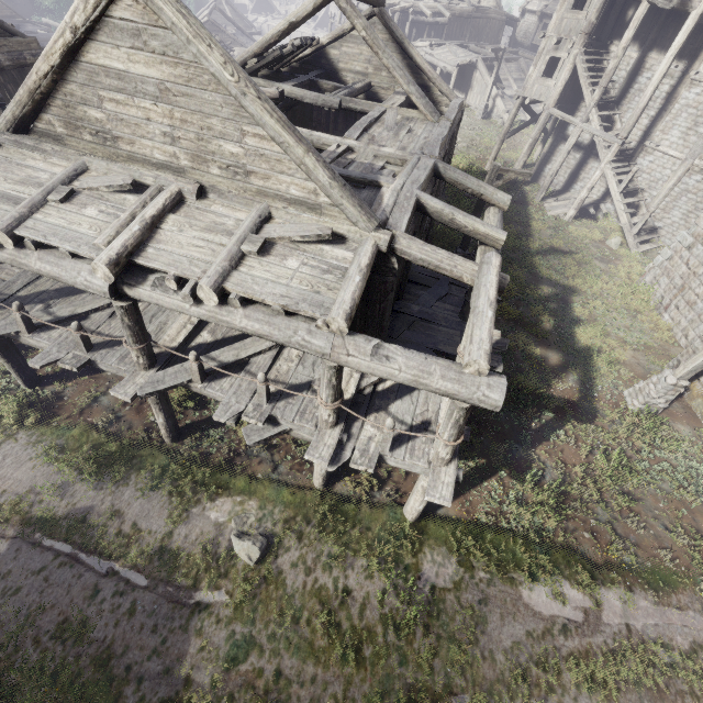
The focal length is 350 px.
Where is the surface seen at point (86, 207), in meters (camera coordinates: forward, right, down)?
(6.82, -5.15, -2.80)

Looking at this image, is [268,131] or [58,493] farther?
[58,493]

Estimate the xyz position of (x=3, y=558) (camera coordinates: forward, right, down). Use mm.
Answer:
(7469, -7387, 4400)

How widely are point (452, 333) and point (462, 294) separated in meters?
1.96

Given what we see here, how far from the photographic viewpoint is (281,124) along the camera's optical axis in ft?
19.7

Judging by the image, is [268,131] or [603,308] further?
[603,308]

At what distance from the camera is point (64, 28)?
5.90m

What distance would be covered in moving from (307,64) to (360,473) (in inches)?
739

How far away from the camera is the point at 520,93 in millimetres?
21234

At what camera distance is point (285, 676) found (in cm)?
671

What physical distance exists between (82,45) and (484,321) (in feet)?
27.5

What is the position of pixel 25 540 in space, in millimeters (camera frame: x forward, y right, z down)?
(7727, -7159, 4165)

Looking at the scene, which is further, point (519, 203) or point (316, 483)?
point (519, 203)

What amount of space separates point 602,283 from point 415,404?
46.2 feet

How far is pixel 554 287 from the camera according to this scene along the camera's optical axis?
53.9ft

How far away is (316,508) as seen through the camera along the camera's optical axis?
28.7 feet

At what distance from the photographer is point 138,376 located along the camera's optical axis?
24.9 feet

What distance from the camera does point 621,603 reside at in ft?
25.8

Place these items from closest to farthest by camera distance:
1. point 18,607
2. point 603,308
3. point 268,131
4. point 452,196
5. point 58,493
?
point 268,131, point 18,607, point 58,493, point 603,308, point 452,196

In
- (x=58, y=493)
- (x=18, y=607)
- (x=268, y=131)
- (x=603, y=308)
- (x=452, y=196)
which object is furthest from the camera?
(x=452, y=196)

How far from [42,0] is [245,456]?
183 feet

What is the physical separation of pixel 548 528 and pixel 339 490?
18.1 ft

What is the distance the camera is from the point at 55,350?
7852 mm
